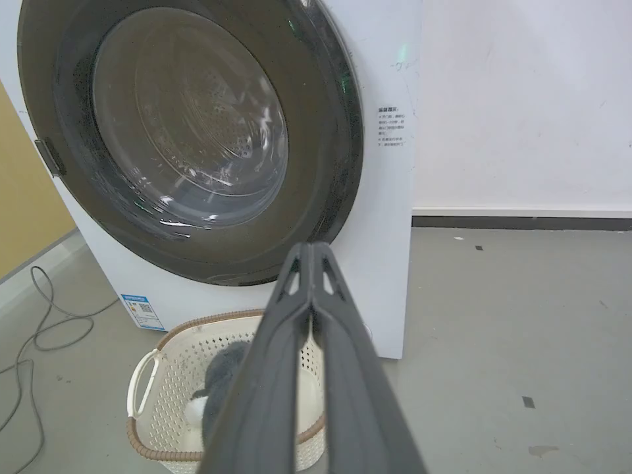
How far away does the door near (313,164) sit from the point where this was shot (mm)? 406 millimeters
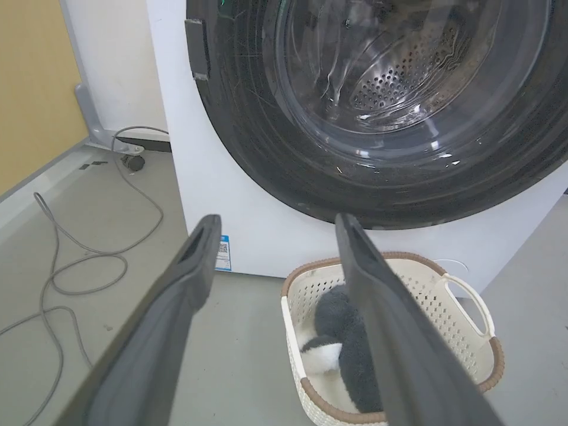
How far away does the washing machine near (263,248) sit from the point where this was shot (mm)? 575 millimeters
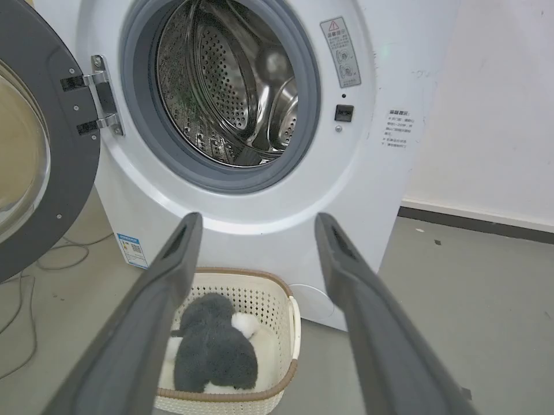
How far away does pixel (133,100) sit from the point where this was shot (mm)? 475 millimeters
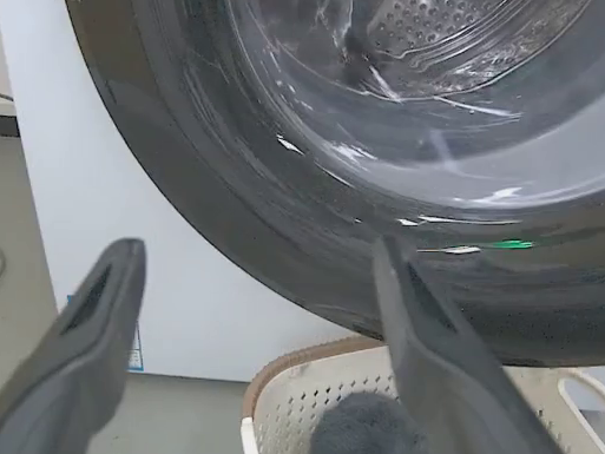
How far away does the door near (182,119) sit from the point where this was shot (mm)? 403 millimeters
